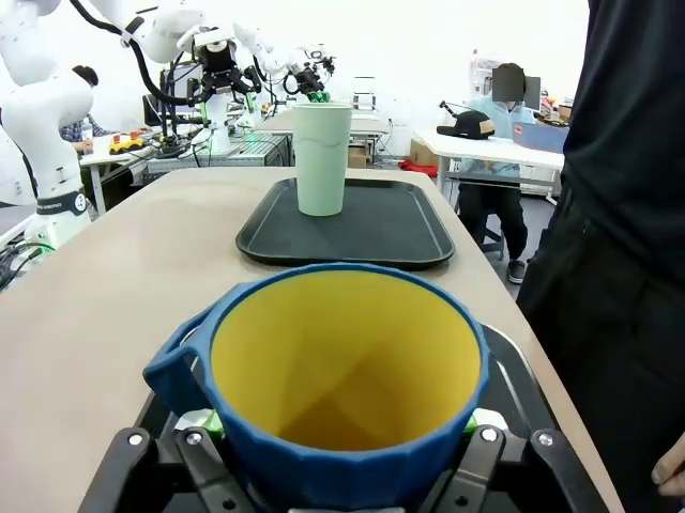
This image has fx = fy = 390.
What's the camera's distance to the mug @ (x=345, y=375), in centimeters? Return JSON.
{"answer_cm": 14.5}
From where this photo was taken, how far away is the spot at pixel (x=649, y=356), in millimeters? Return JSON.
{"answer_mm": 277}
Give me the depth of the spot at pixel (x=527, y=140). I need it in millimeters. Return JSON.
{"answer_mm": 1405}
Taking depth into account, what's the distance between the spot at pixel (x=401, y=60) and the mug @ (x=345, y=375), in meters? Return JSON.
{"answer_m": 4.870}
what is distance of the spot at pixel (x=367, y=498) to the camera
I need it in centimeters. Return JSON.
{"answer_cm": 7.7}
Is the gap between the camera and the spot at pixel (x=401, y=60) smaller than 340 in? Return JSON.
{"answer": true}
